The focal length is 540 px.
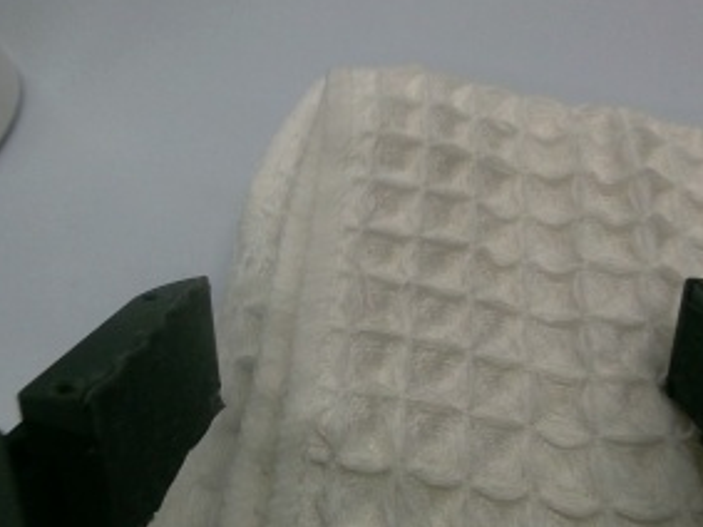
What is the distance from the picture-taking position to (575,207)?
0.369ft

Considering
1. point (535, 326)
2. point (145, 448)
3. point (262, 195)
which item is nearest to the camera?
point (145, 448)

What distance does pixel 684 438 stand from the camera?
8.3 cm

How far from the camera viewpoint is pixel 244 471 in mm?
89

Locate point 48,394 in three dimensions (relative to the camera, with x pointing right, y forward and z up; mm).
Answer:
(-34, 64, -15)

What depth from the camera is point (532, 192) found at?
11.6 centimetres

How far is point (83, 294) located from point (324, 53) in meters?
0.096

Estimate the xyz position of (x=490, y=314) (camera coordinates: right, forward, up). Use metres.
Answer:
(0.026, 0.097, -0.009)

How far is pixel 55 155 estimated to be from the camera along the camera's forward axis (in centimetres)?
15.8

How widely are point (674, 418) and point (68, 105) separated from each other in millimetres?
176

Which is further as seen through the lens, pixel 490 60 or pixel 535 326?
pixel 490 60

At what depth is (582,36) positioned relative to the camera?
0.512 feet

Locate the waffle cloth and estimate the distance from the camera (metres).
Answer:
[520,349], 0.093 metres

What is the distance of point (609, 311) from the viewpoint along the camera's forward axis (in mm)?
96

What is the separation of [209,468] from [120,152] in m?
0.098

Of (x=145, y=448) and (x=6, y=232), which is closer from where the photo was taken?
(x=145, y=448)

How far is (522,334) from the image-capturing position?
0.095 meters

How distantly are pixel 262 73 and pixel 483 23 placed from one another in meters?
0.069
